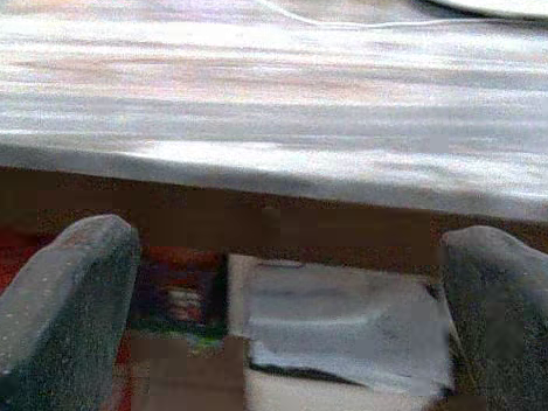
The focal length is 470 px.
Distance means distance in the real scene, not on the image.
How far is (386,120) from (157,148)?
0.15m

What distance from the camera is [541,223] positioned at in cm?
26.5

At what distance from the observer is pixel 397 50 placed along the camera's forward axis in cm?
46.8

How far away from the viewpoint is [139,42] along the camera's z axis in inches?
17.25

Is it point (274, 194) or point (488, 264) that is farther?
point (274, 194)

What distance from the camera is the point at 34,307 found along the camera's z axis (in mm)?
64

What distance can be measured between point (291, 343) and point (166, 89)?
0.52 m

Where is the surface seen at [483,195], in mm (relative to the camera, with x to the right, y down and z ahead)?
(113, -5, 261)

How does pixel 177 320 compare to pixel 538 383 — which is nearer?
pixel 538 383

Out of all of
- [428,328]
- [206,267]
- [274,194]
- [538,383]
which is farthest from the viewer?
[206,267]

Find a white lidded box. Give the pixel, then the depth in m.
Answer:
[338,369], 0.738 m

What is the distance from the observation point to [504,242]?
0.287ft

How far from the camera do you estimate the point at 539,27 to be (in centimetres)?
59.2

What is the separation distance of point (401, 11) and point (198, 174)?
18.63 inches

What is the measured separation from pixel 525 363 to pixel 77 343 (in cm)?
6.8

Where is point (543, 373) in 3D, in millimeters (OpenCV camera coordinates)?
(39, 24, 69)

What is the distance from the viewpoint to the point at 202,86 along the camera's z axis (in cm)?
35.6

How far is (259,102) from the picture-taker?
0.34 meters

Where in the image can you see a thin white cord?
(358, 26)
